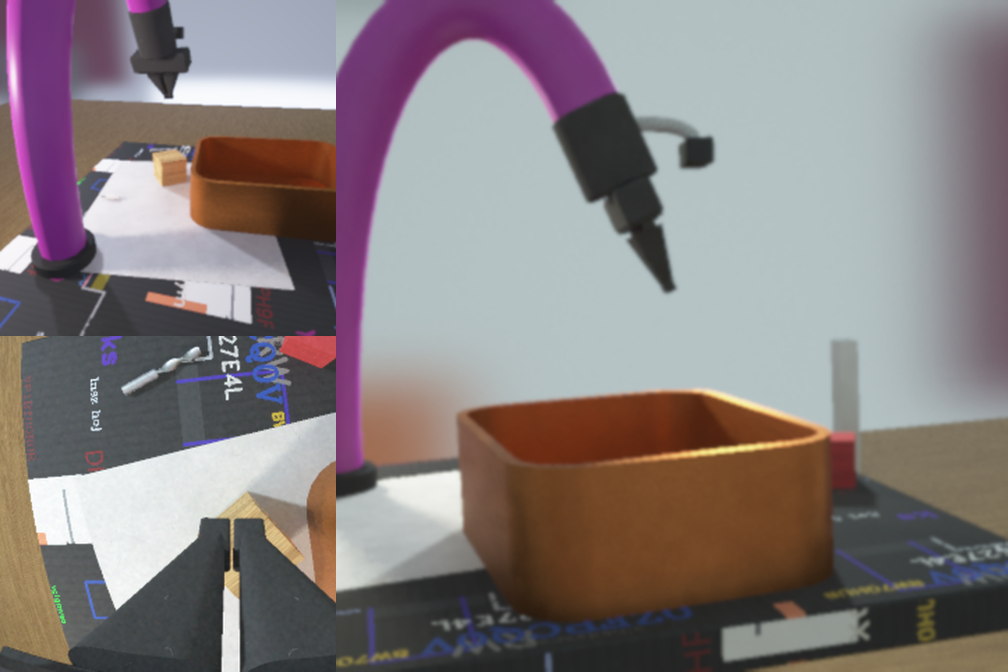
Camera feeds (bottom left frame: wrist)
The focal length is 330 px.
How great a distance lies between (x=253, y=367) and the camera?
25.5 centimetres

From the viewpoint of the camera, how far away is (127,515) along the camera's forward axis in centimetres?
29.5

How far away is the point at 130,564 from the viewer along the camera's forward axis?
30.3cm

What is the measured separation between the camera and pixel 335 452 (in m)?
0.257

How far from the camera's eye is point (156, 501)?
0.288 metres

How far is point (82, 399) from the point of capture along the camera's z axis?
0.929ft
